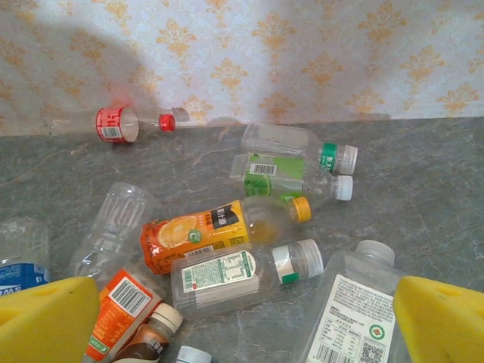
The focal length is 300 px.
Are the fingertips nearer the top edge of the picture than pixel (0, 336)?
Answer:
yes
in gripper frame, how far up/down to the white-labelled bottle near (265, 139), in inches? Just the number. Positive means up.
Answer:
-2.4
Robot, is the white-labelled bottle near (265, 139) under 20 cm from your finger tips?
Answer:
no
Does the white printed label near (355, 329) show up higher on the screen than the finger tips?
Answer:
no
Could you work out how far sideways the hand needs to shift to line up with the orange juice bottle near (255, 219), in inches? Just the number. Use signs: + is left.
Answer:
-0.5
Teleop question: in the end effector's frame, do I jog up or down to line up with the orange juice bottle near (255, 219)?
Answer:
down
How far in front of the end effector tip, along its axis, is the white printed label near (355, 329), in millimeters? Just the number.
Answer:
109
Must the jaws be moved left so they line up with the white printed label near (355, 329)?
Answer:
no
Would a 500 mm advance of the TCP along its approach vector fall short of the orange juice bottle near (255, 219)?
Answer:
no
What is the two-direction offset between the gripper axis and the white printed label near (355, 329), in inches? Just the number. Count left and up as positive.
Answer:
[-3.9, -6.5]
